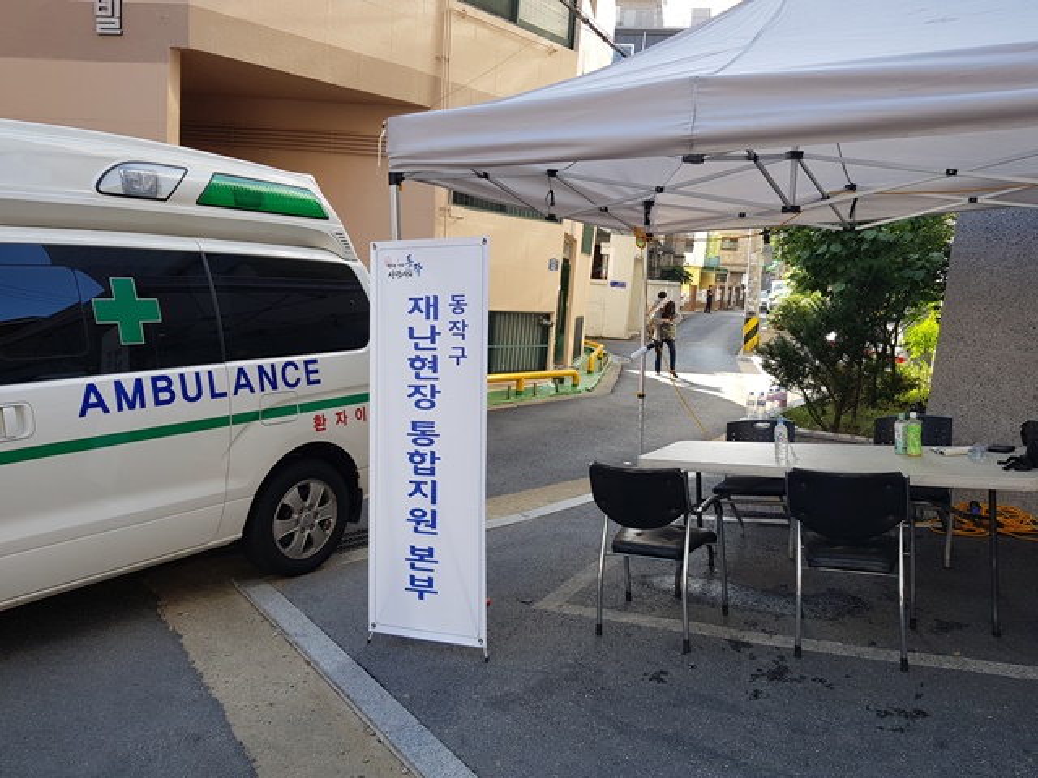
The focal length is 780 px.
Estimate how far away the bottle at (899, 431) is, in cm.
380.4
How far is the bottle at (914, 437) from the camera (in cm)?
374.3
